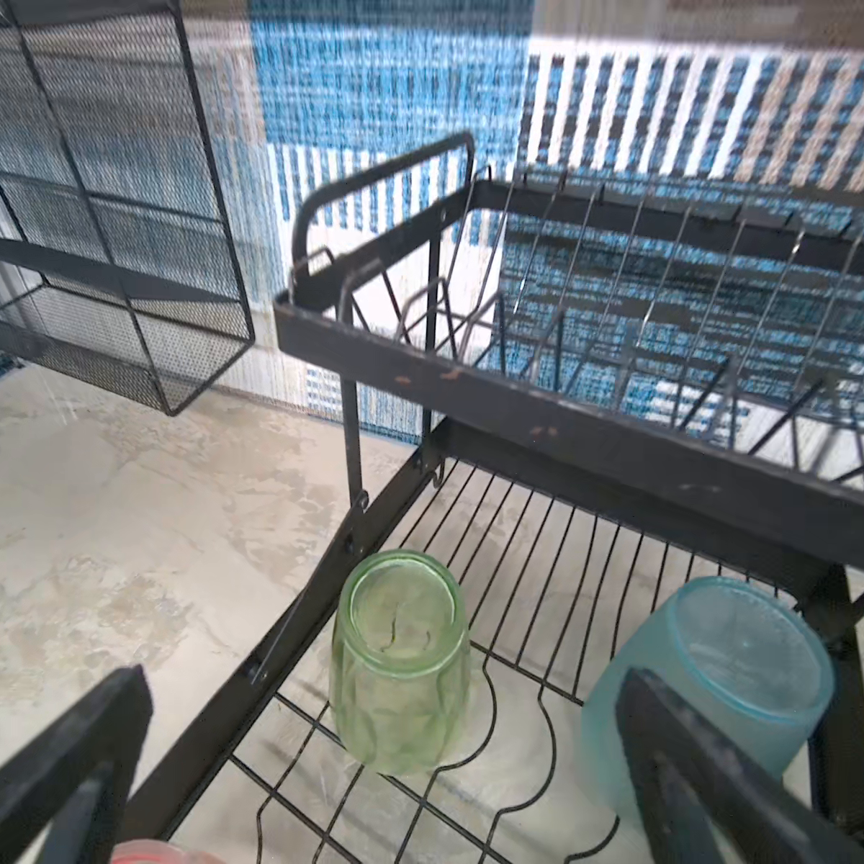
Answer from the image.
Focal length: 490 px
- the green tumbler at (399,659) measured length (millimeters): 117
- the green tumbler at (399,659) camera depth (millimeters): 227
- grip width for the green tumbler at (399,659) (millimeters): 69
